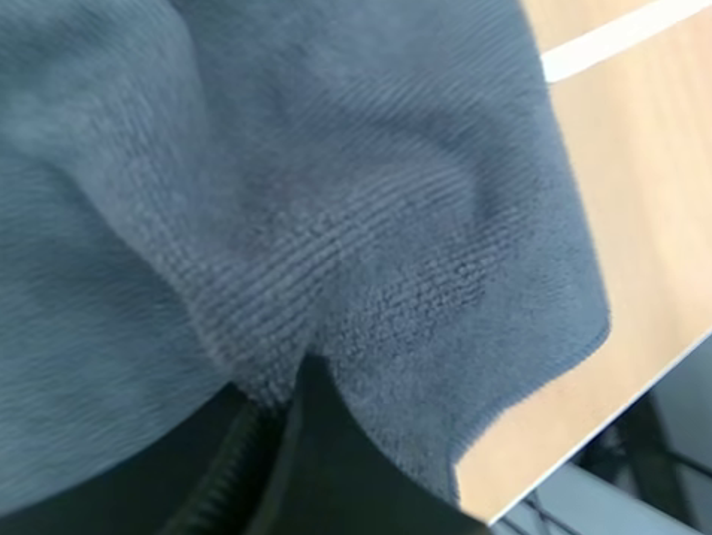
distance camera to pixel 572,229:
19.8 cm
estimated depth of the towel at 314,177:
15.6 cm
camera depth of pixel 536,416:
23.4 cm
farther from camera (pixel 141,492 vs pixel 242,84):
Pixel 242,84
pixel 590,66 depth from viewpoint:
22.5 cm
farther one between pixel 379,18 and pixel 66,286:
Pixel 379,18
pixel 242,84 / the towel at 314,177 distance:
3.3 cm
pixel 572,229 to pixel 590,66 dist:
7.5 cm
